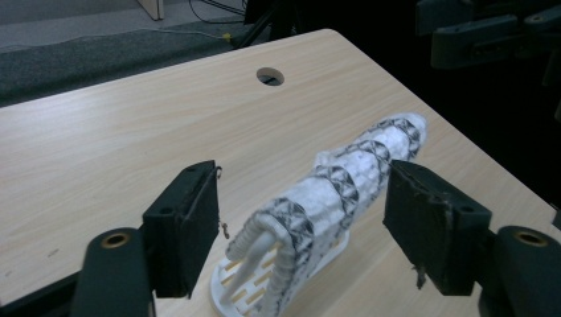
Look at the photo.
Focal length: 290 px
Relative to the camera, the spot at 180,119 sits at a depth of 39 cm.
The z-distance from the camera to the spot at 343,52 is 59 cm.
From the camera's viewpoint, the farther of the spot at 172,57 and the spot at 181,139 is the spot at 172,57.
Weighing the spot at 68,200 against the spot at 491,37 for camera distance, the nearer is the spot at 491,37.
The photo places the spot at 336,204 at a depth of 14 cm.
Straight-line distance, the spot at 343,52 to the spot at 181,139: 39 cm.
